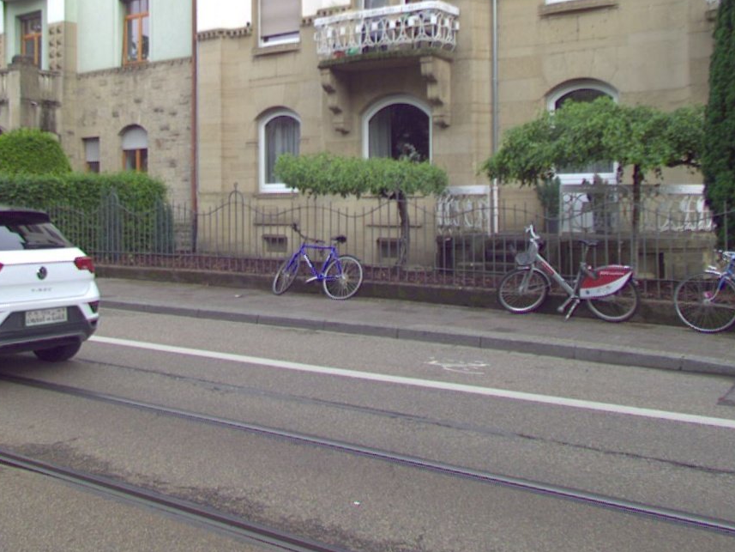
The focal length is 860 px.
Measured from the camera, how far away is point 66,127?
24304 mm

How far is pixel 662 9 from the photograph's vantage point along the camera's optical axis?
16.4 m

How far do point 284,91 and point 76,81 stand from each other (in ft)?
25.4

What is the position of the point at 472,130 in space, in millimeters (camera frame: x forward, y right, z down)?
(18029, 2120, -2945)

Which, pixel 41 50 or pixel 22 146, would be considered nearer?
pixel 22 146

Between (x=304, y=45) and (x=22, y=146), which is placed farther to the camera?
(x=304, y=45)

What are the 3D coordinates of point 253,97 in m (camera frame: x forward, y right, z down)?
(21.29, -2.89, -4.38)

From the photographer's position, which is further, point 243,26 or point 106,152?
point 106,152

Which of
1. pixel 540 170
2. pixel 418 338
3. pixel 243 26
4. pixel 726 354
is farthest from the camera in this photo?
pixel 243 26

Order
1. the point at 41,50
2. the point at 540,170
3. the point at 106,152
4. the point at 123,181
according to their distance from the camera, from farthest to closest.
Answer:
1. the point at 41,50
2. the point at 106,152
3. the point at 123,181
4. the point at 540,170

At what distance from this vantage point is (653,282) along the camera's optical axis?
12.6m

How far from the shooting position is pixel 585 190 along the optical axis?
14.4m

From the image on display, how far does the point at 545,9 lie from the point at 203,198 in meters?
9.61

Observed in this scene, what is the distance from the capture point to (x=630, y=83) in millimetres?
16749

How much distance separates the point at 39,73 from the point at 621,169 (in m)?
17.0

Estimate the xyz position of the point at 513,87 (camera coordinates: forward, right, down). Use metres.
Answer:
(17.91, 2.92, -3.78)

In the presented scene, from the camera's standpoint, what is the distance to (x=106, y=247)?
642 cm

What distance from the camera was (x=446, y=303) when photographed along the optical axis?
1220cm

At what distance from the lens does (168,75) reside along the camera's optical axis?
74.1 ft

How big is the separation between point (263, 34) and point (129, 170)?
616 centimetres

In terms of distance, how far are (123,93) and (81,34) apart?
2624 mm

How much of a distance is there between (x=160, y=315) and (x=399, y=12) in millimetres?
12221

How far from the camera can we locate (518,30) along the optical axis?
17776 mm
